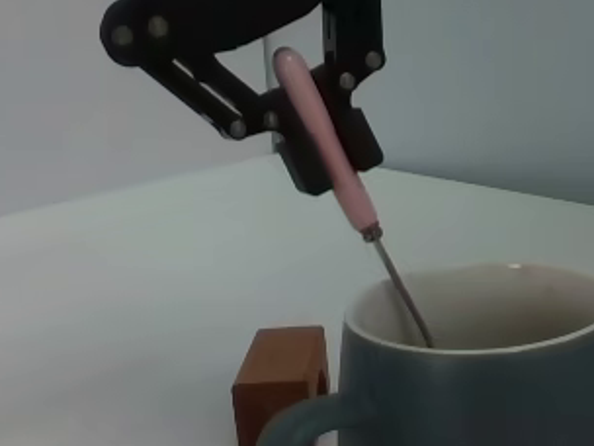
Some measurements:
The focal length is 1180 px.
Does point [469, 177] lie beyond 0.6 m of the camera? Reply YES or NO.
Answer:
YES.
So how far away from us is point [362, 360] in this picture?
Answer:
0.320 m.
Tell me the distance from the viewpoint to point [348, 288].
Answer:
0.665 m.
how far is point [362, 360] from point [42, 175] in real life
Answer:
0.664 m.
